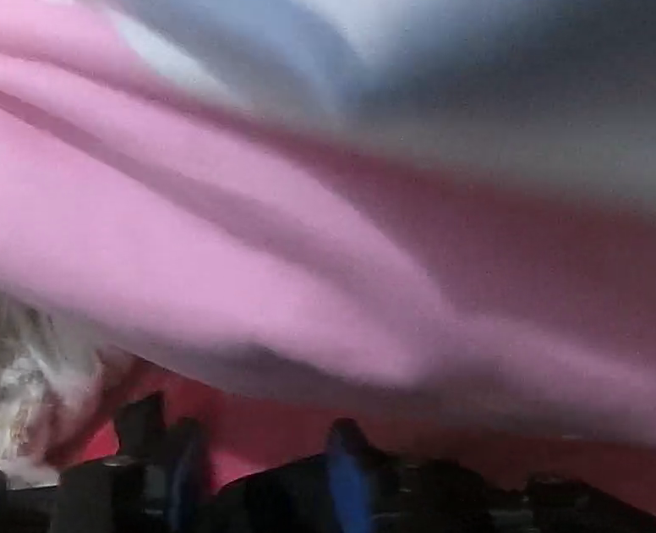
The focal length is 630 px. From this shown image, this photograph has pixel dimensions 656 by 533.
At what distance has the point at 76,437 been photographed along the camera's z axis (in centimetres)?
25.2

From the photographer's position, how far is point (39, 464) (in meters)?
0.241

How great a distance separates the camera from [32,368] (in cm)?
24.0

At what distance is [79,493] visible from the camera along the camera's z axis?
0.079 m

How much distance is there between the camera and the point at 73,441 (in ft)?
0.826

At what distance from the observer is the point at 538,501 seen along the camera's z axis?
82 millimetres

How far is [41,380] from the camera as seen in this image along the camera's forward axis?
23.9 cm

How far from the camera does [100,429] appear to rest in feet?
0.845

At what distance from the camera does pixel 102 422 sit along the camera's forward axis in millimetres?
256
